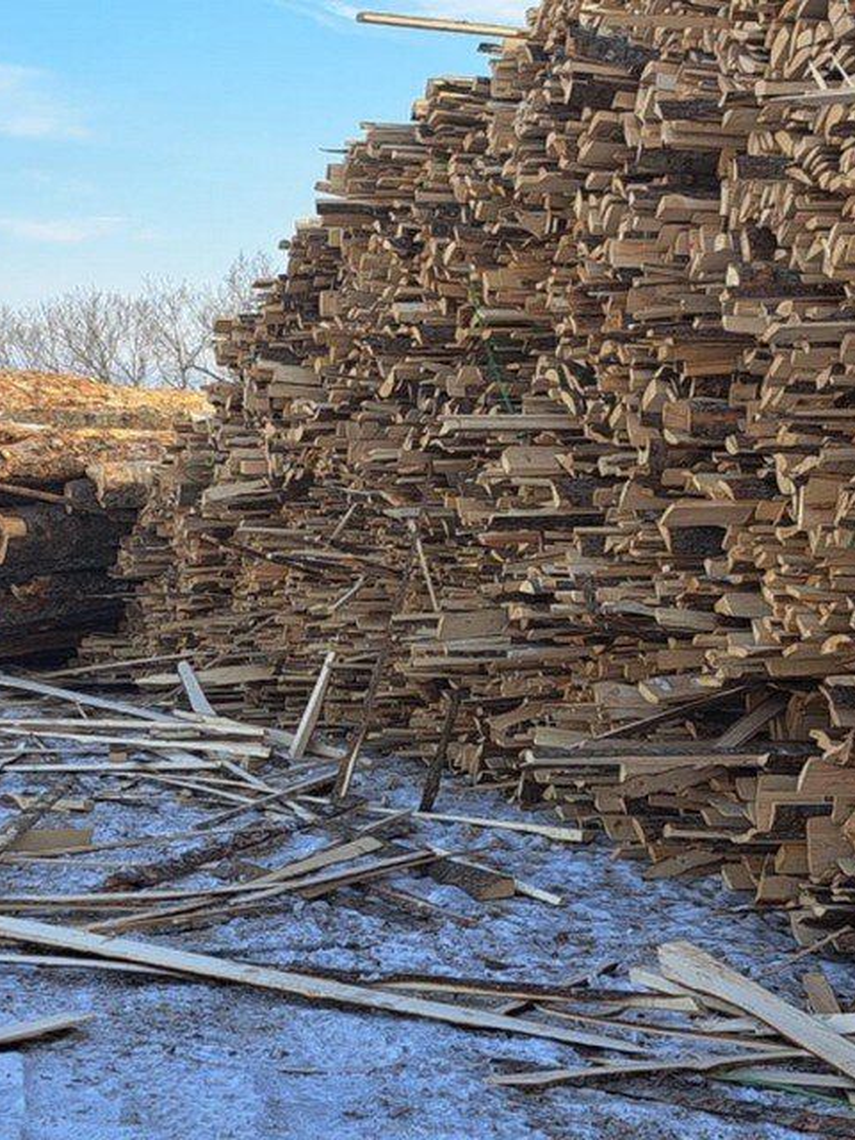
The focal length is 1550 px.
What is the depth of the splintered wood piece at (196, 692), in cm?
813.3
